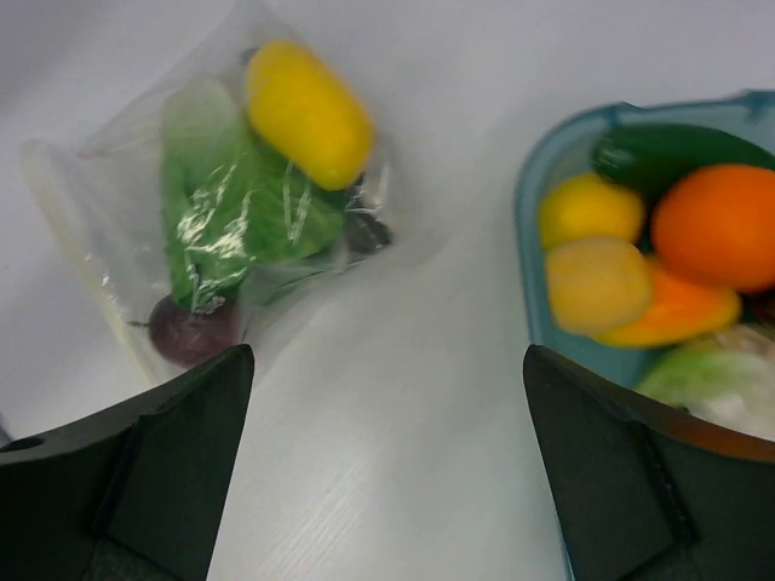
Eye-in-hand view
What's the approach distance from the fingertips to the bag at (240, 187)? Roughly is fine.

Moving straight along its axis, the tool tip reaches the level of the bag at (240, 187) after 17 centimeters.

Is the gap between the fingertips and the dark red fruit at (187, 338) smaller than 50 centimeters? Yes or no?

yes

Project the fingertip-to-cucumber at (644, 157) vector onto the approach axis: how long is it? Roughly is fine.

The forward offset of the cucumber at (644, 157) from the gripper's fingertips along the gripper's axis is 18 centimeters.

sideways move needed to align with the bag at (240, 187)? Roughly is fine.

I need to move sideways to line up with the bag at (240, 187), and the move is 10 centimeters left.

